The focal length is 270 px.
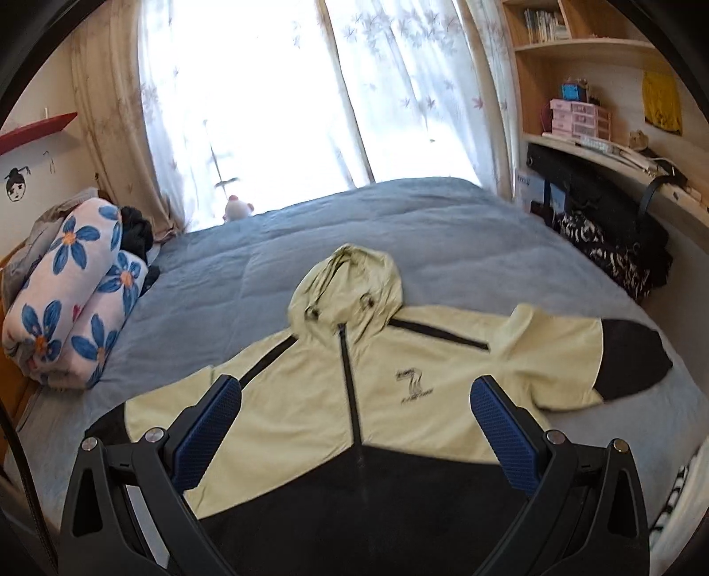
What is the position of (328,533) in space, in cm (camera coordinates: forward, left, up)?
(24.0, 3.1, -28.2)

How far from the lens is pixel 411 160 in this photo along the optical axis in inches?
48.69

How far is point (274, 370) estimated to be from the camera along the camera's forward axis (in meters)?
0.492

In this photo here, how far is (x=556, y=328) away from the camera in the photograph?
42.7cm

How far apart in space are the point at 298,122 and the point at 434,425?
4.371 feet

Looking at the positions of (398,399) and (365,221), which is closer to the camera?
(398,399)

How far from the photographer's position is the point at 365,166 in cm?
123.8

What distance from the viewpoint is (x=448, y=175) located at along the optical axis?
1.282 m

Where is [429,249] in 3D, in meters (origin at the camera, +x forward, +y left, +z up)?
(0.730, -0.209, 0.144)

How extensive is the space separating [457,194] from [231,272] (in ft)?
3.017

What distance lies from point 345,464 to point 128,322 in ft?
3.000

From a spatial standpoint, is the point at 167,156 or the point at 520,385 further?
the point at 167,156

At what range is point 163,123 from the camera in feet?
3.106

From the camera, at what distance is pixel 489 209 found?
870mm

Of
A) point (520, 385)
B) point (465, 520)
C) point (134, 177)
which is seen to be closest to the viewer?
point (465, 520)

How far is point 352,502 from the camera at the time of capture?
0.280 meters

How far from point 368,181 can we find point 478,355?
3.700 ft

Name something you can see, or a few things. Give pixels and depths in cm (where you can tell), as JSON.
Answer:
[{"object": "small plush toy", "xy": [237, 208], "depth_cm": 132.1}, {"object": "blue bed", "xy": [399, 230], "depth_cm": 83.3}, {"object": "rolled flower-print quilt", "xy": [71, 292]}, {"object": "hooded jacket", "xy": [399, 398], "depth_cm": 40.6}]
